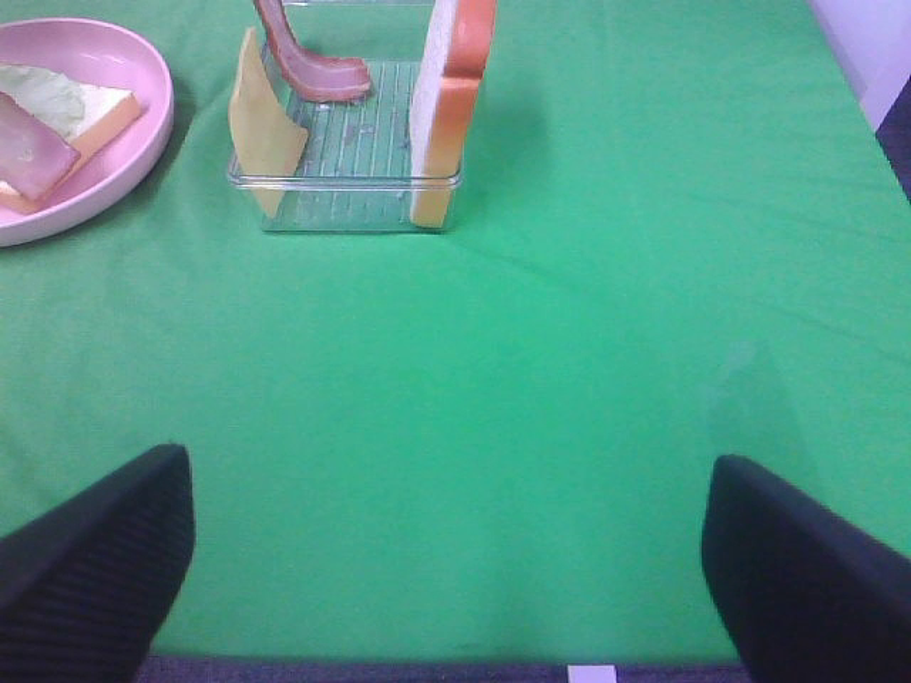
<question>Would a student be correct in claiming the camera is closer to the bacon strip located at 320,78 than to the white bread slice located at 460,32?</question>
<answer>No.</answer>
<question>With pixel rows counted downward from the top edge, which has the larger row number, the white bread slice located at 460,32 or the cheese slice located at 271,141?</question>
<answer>The cheese slice.</answer>
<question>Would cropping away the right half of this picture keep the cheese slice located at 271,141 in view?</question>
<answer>Yes.</answer>
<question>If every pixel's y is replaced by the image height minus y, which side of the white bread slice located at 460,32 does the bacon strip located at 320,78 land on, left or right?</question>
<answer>Left.</answer>
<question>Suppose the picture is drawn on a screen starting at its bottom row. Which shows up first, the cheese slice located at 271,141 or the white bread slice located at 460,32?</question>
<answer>The cheese slice.</answer>
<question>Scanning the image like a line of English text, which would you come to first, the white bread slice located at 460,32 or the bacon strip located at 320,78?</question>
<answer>The bacon strip.</answer>
